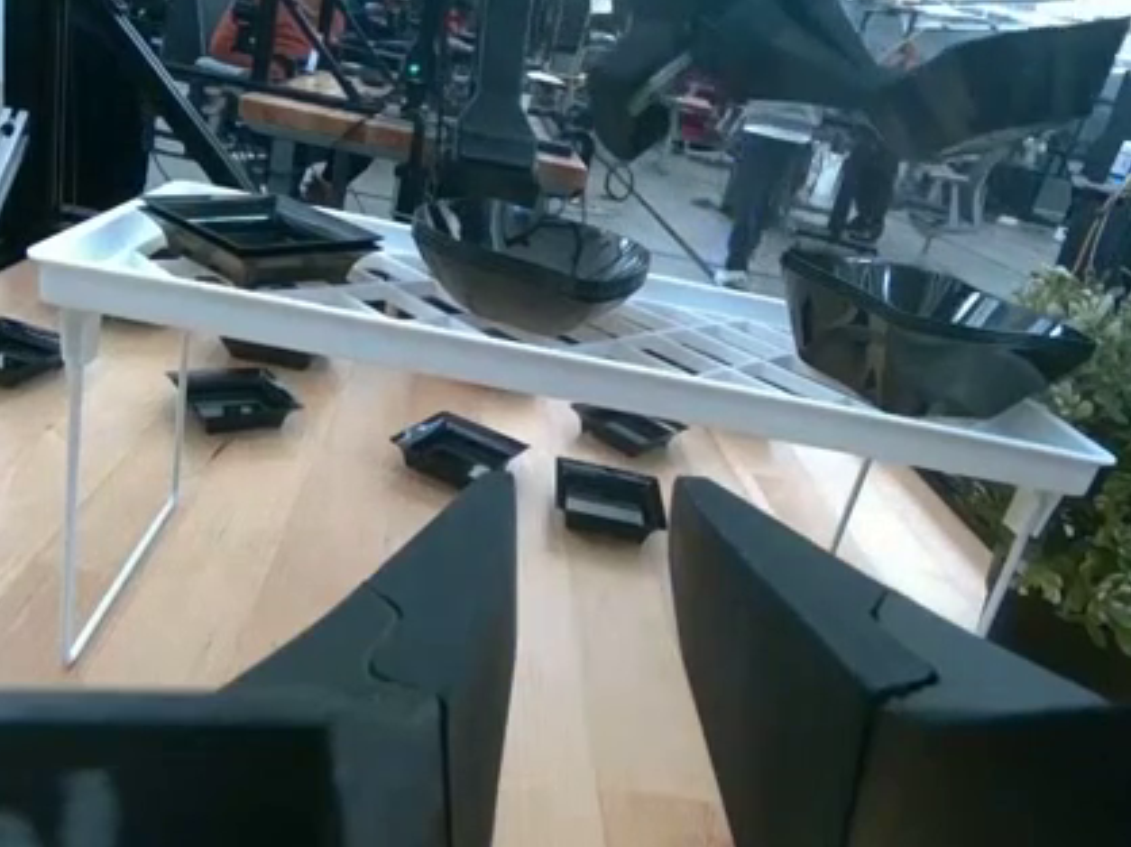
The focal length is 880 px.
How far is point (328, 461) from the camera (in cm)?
46.4
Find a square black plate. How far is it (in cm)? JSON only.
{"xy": [607, 496], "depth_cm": 48.2}
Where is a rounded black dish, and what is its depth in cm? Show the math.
Position in the image: (937, 350)
Edges: (787, 289), (1035, 392)
Span in the image = √((1035 − 787)² + (392 − 289)²) = 269 px
True span ≈ 8.5 cm
Distance = focal length × true span / span in the image = 880 × 8.5 / 269 = 27.8 cm
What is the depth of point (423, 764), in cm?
5.1
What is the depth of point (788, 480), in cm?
56.0
